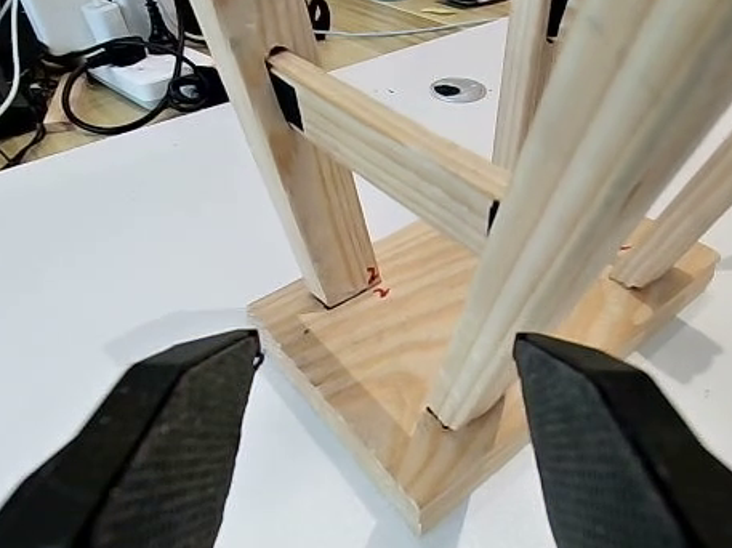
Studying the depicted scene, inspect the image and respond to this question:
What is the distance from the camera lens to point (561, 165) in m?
0.086

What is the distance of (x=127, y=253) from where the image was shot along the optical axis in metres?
0.327

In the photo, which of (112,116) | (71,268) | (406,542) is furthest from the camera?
(112,116)

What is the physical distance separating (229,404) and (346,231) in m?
0.157

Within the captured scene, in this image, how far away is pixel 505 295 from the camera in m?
0.116

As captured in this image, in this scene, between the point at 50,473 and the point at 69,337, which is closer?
the point at 50,473

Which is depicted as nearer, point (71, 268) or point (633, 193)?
point (633, 193)

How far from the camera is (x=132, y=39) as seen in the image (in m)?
0.533

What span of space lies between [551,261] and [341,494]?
0.147 m

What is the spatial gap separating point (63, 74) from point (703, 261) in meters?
0.631

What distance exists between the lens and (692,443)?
57 mm

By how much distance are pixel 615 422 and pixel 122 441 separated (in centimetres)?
6.3

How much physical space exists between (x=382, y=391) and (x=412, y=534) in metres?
0.060

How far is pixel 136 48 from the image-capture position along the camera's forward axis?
0.531 metres

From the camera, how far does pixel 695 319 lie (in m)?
0.271

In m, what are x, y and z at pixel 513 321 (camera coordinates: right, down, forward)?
(0.037, 0.012, 0.121)

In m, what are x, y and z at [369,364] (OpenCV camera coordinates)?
(0.001, 0.042, 0.223)

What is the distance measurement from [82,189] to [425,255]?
27.1 centimetres

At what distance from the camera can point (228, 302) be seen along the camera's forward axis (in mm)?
292

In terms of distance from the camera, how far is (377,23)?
2.339 ft

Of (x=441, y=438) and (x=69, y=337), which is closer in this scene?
(x=441, y=438)

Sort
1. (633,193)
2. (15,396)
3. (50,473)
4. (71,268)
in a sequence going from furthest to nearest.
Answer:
(71,268) → (15,396) → (633,193) → (50,473)

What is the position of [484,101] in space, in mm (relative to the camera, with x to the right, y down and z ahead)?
(117, -166, 495)
